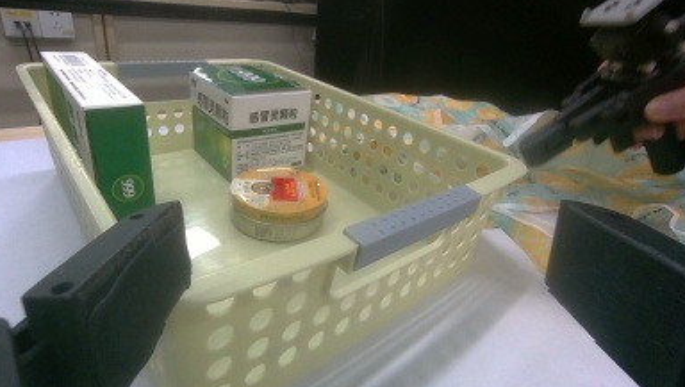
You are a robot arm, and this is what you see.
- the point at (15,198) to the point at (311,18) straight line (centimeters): 128
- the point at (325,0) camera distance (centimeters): 144
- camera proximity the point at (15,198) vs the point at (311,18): point at (15,198)
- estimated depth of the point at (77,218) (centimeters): 25
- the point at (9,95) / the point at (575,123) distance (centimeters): 148
